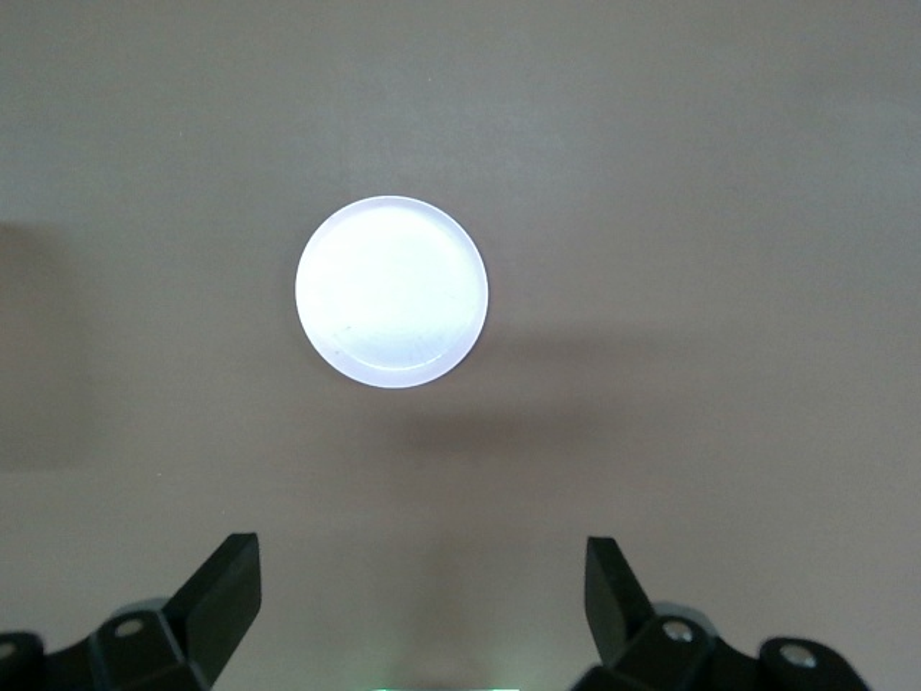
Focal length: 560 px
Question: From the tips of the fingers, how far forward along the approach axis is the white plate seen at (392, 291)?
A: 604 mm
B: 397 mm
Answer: B

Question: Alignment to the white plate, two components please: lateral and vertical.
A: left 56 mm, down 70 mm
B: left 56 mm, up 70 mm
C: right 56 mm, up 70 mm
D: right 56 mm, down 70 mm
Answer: B

